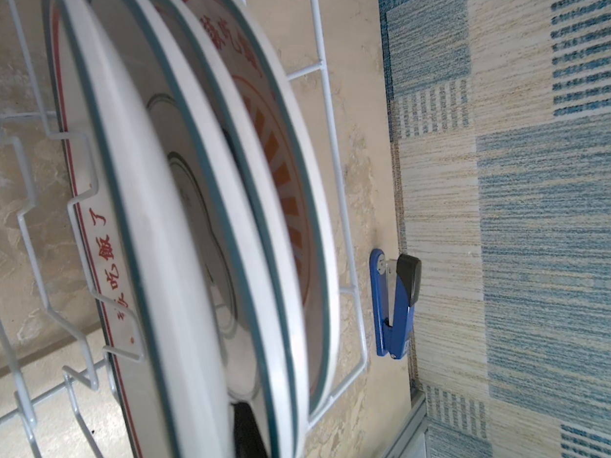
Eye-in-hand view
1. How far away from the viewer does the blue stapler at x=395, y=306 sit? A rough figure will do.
Close to 524 mm.
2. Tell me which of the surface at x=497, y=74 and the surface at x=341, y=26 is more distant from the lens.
The farther one is the surface at x=497, y=74.
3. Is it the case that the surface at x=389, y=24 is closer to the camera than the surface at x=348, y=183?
No
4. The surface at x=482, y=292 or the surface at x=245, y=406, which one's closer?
I'd say the surface at x=245, y=406.
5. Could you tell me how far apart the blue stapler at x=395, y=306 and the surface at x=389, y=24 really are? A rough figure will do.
roughly 438 mm
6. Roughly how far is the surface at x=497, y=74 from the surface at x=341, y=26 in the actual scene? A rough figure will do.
approx 236 mm
